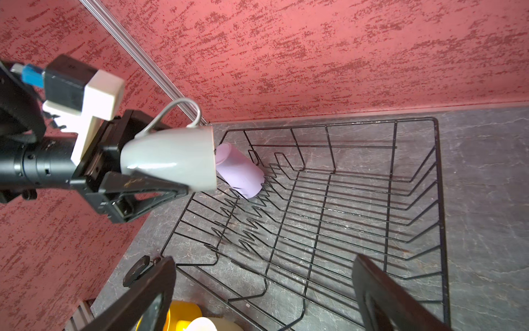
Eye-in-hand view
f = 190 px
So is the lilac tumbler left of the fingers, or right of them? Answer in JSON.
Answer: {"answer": "left"}
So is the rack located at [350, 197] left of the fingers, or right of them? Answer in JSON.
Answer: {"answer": "right"}
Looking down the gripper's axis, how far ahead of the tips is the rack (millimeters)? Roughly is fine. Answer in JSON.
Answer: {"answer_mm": 258}
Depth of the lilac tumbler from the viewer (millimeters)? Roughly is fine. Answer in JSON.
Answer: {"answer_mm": 430}
